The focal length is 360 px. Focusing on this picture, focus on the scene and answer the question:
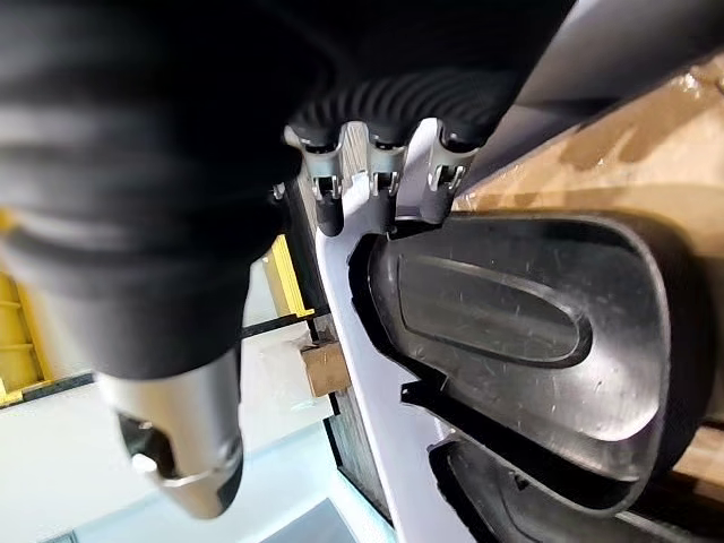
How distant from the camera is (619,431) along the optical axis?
169 millimetres

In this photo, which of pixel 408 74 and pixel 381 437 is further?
pixel 381 437

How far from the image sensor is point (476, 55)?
0.218 feet

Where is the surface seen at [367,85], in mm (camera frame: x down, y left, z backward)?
(-39, -4, -69)

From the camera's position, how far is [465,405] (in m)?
0.274

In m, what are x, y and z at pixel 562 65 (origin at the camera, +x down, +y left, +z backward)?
(-0.092, -0.089, -0.147)

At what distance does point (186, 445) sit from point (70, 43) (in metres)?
0.066

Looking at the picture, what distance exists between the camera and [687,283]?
137 millimetres

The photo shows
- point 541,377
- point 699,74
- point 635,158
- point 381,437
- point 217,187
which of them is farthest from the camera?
point 381,437

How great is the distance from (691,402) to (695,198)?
0.269 feet

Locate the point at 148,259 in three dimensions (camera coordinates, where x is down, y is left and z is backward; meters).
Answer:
(-0.004, 0.028, -0.051)

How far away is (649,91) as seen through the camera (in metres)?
0.149

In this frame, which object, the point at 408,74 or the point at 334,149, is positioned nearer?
the point at 408,74

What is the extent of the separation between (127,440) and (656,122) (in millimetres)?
213

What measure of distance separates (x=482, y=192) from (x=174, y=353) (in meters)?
0.232

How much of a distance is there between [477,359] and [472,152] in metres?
0.179

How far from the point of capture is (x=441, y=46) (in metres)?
0.063

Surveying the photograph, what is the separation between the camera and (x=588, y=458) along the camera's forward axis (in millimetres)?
186

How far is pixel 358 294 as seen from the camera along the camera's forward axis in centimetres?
37.6

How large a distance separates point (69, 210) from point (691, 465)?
0.909 ft

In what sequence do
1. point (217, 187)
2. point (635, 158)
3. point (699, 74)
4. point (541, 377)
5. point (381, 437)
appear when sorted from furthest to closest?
point (381, 437) > point (541, 377) > point (635, 158) > point (699, 74) > point (217, 187)

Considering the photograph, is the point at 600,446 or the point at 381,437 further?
the point at 381,437

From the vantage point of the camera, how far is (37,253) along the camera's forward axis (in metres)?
0.050
